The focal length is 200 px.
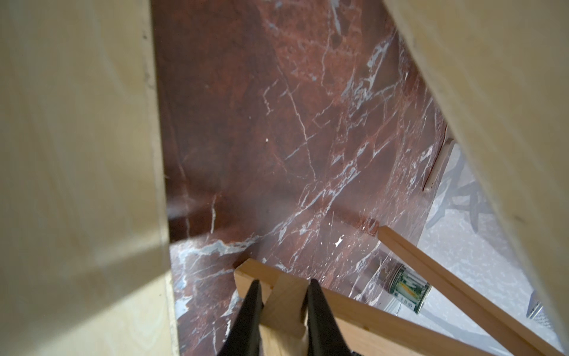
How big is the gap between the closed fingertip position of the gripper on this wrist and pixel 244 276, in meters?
0.03

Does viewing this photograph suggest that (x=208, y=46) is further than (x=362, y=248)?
No

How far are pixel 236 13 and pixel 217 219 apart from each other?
0.286 ft

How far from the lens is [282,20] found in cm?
9.3

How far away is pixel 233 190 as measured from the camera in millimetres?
106

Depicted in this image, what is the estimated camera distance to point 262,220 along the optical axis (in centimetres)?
12.7

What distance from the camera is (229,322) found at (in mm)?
136

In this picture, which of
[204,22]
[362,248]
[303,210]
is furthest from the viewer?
[362,248]

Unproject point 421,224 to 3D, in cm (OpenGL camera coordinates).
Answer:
(33.1, -10.5, -47.6)

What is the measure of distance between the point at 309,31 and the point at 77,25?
0.09 m

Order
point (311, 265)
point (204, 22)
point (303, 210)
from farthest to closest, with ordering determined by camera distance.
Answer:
point (311, 265) > point (303, 210) > point (204, 22)

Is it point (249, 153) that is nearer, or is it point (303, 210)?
point (249, 153)

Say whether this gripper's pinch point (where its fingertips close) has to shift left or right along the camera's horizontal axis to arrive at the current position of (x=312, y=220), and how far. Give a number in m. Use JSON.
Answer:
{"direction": "right", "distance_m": 0.024}

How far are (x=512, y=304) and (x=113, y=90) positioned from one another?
77.6 cm

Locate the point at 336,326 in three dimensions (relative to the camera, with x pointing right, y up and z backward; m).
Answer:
(0.018, -0.046, -0.066)

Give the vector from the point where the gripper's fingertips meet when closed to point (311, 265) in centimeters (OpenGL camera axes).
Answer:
(2.7, -2.7, -9.1)

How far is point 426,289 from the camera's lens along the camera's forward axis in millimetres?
421

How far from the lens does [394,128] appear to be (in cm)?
21.0

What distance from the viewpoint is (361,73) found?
0.474 ft

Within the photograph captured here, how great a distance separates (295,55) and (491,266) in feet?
2.22

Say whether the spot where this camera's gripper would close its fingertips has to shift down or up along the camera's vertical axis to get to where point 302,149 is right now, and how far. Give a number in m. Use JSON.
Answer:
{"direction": "up", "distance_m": 0.067}

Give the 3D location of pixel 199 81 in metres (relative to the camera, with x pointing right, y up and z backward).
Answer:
(-0.033, 0.035, -0.079)

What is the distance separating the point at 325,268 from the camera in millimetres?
208

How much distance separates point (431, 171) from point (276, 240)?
0.37 metres

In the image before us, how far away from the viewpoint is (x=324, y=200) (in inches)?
6.57

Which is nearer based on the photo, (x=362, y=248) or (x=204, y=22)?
(x=204, y=22)

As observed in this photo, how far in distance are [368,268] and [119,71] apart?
0.35 metres
